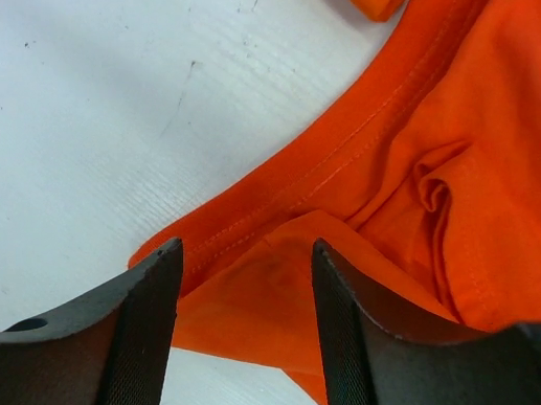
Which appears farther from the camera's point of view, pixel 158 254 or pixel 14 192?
pixel 14 192

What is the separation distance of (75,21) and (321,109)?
0.13 m

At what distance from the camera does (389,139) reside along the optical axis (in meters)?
0.19

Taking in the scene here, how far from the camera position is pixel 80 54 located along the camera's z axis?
19.8 cm

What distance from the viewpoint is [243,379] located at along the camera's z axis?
0.21 meters

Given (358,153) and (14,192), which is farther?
(14,192)

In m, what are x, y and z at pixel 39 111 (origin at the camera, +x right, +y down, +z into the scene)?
(-0.117, -0.046, 0.204)

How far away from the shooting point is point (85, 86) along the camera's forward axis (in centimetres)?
20.0

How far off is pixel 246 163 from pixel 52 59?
11.0 cm

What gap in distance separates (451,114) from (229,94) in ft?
0.33

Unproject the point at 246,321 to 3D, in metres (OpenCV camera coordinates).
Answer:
(-0.011, 0.055, 0.188)

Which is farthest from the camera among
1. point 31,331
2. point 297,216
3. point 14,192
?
point 14,192

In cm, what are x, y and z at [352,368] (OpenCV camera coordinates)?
(1.8, 3.6, 8.9)

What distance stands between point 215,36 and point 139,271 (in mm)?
127

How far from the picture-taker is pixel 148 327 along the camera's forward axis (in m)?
0.11

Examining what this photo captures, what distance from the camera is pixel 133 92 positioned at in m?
0.20

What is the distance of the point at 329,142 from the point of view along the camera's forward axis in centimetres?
18.9

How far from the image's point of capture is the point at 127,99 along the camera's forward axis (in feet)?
0.65

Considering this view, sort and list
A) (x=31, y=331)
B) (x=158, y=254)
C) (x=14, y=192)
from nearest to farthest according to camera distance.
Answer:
(x=31, y=331), (x=158, y=254), (x=14, y=192)

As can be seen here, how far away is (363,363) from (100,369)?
50 millimetres

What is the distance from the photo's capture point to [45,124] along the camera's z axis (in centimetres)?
20.5

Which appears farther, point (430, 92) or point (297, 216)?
point (297, 216)

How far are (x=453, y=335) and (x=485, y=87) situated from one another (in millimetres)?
128
